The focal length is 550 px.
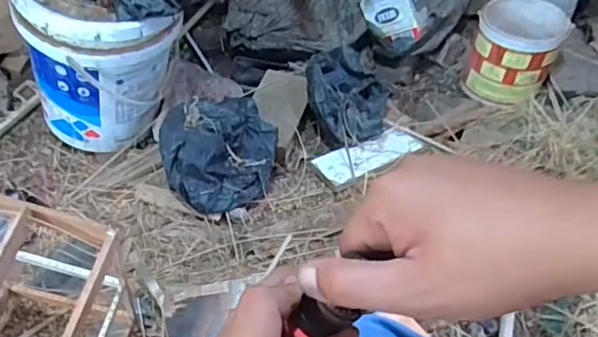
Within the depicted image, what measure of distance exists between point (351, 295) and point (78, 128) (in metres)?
0.958

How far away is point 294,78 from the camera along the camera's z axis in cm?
128.3

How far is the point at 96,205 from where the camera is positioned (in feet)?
3.480

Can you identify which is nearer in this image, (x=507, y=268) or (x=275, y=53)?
(x=507, y=268)

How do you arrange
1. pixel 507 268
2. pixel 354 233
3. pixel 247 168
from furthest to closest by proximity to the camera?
pixel 247 168, pixel 354 233, pixel 507 268

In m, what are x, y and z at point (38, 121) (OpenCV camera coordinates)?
(-0.580, -0.105, 1.170)

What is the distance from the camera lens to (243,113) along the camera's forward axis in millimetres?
1101

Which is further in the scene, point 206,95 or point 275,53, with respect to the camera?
point 275,53

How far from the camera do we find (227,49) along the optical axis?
1.386 meters

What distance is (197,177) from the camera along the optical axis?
1.033m

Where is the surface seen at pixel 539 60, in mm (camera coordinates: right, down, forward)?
(502, -227, 1249)

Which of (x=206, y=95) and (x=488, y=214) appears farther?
(x=206, y=95)

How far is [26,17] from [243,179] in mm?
483

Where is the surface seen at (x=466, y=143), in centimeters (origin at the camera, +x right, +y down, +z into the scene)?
(34.5, -5.1, 120.6)

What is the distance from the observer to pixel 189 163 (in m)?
1.022

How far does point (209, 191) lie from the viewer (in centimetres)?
105.1

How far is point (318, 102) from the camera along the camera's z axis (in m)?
1.161

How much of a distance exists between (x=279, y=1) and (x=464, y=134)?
0.547 meters

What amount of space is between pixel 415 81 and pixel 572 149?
0.433m

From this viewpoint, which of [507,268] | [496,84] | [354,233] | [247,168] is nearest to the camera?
[507,268]

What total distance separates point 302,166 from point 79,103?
465mm

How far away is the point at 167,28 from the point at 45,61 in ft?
0.751

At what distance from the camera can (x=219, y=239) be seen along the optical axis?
1025 mm
